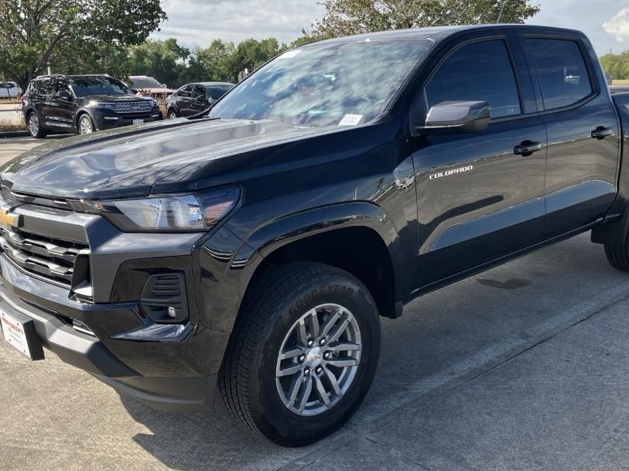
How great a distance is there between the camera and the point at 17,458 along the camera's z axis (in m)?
3.02

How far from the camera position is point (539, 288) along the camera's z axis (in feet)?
16.5

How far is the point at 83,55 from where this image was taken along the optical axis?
2166cm

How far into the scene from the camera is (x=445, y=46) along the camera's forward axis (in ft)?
11.7

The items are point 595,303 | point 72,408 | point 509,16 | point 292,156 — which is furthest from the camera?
point 509,16

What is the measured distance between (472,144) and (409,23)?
2746 centimetres

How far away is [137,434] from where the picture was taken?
322cm

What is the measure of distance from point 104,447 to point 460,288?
2.96m

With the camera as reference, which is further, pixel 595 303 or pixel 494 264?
pixel 595 303

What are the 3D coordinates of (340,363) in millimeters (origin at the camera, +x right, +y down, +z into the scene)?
(121, 589, 3057)

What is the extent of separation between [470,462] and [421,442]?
0.25m

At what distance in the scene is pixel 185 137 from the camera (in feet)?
11.3

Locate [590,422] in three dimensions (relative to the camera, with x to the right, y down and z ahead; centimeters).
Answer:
(130, 88, 307)

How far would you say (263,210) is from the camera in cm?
266

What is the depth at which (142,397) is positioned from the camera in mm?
2695

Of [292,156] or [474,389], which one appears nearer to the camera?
[292,156]

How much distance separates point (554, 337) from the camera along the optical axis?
161 inches

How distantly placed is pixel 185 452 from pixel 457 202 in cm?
183

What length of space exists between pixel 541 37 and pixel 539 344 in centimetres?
199

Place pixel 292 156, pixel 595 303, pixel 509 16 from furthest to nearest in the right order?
pixel 509 16, pixel 595 303, pixel 292 156

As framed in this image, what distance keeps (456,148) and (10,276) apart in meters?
2.25

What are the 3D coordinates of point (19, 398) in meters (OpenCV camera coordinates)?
(-1.55, 0.86, 3.58)

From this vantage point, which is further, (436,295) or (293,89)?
(436,295)
